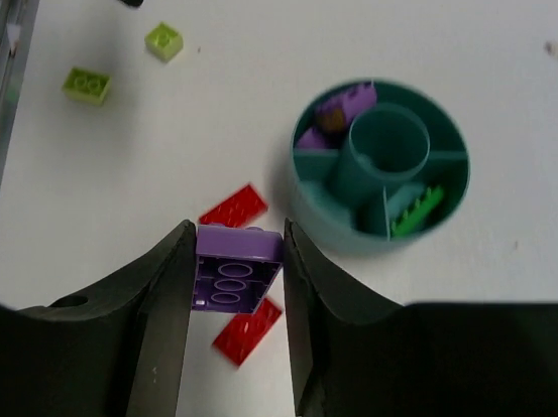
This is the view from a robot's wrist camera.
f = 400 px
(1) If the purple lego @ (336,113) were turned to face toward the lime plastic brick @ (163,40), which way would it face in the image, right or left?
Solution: Left
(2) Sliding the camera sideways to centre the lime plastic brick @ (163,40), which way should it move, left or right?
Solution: Left
